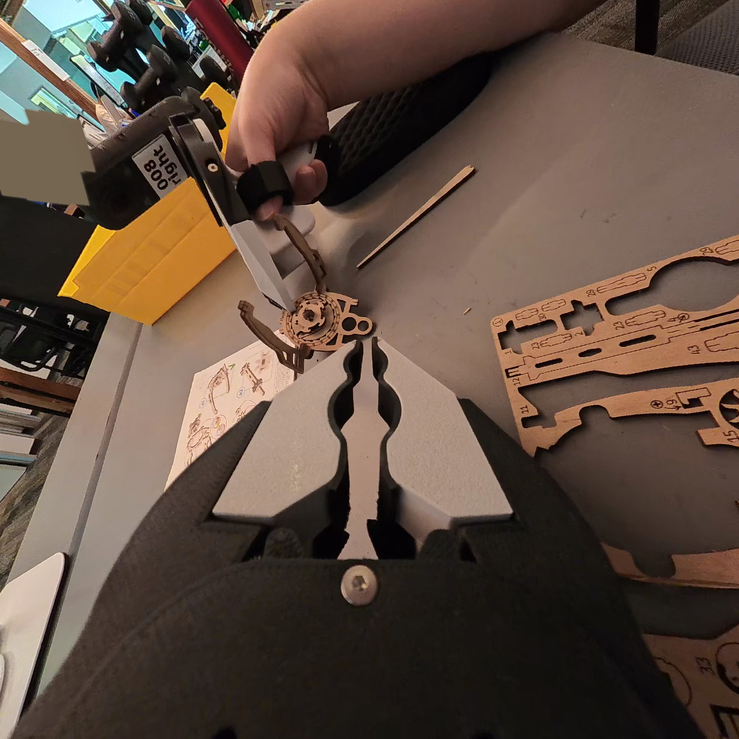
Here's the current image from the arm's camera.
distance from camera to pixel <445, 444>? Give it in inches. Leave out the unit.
3.2

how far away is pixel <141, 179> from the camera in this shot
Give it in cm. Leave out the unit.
23.3

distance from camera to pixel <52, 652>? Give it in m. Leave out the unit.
0.256

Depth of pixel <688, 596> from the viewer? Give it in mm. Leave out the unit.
91

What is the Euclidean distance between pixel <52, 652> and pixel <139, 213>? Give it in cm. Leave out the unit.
36.7

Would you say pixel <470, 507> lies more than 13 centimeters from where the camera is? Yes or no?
No.

